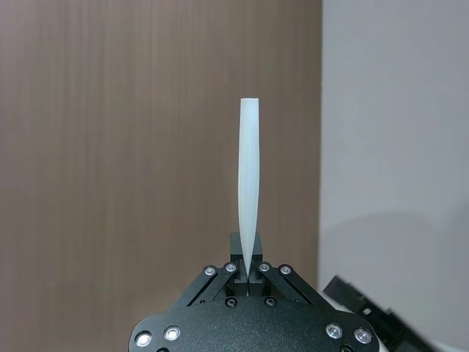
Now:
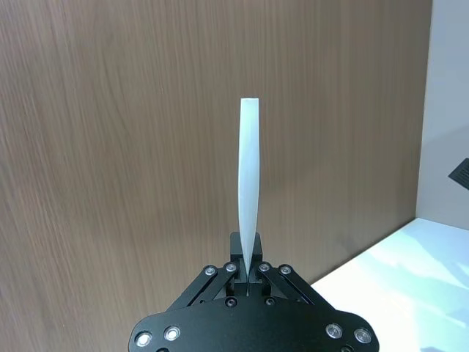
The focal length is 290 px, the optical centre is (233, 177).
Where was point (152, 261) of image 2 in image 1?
out of view
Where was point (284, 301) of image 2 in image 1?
on the gripper
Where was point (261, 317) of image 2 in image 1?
on the gripper
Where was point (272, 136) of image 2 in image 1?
[154, 233]
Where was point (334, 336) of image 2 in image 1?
on the gripper
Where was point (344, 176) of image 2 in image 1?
hidden
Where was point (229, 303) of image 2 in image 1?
on the gripper
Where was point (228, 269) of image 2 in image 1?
on the gripper
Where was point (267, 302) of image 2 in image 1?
on the gripper
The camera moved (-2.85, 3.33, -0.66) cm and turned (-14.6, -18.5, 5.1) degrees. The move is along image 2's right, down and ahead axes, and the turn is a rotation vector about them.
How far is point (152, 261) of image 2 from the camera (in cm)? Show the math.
In image 1: out of view, so can't triangulate
Depth ≈ 32.2 cm
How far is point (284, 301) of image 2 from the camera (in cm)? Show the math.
In image 1: it moves with the camera, so can't triangulate
Depth ≈ 11.5 cm
